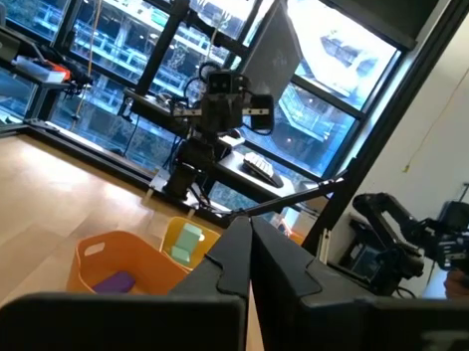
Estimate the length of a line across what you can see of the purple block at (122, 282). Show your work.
Physical size ~ 4.1 cm
Edge pixels: (102, 282), (134, 282)
Size in the image = 134 - 102 = 32 px
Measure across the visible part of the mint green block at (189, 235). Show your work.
Physical size ~ 3.9 cm
Edge pixels: (183, 248), (194, 226)
Size in the image = sqrt((194 - 183)**2 + (248 - 226)**2) = 25 px
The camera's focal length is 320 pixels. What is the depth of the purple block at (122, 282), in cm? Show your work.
Depth = focal length * physical size / size in the image = 320 * 4.1 / 32 = 41.0 cm
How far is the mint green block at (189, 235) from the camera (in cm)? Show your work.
Depth = focal length * physical size / size in the image = 320 * 3.9 / 25 = 49.9 cm
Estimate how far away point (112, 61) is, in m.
3.36
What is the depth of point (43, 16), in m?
3.23
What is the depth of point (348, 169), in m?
0.77
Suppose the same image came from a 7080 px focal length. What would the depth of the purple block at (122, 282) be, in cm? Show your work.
Depth = focal length * physical size / size in the image = 7080 * 4.1 / 32 = 907.1 cm
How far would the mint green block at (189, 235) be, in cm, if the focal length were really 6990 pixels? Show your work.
Depth = focal length * physical size / size in the image = 6990 * 3.9 / 25 = 1090.4 cm
